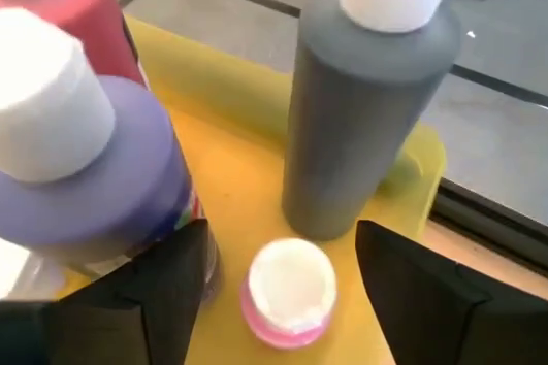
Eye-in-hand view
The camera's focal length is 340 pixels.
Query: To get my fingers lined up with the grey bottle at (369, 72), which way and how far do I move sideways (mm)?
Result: Roughly 21 mm to the right for the grey bottle at (369, 72).
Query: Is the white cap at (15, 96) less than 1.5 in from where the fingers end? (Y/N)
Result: N
